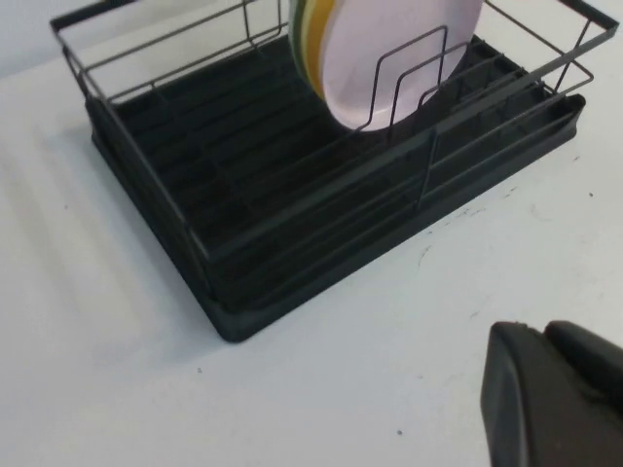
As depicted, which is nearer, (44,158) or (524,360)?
(524,360)

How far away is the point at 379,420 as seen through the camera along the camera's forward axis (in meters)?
0.445

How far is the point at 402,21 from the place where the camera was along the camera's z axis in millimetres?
522

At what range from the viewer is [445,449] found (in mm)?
425

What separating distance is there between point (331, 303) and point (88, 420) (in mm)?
215

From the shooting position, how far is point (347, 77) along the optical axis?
1.721ft

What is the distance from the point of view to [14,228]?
1.891ft

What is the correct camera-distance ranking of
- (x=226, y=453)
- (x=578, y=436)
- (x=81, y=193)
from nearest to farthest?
(x=578, y=436)
(x=226, y=453)
(x=81, y=193)

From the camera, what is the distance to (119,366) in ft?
1.601

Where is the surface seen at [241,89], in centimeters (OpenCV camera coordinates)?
(-6.8, -16.3, 63.1)

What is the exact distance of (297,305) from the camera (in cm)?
50.1

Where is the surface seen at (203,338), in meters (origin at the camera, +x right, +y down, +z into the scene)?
(-0.085, 0.082, 0.496)

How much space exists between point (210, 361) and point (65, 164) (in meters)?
0.282

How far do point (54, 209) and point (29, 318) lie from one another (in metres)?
0.120

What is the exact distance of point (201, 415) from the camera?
0.460 meters

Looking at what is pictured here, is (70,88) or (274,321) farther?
(70,88)

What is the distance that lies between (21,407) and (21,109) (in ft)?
1.172
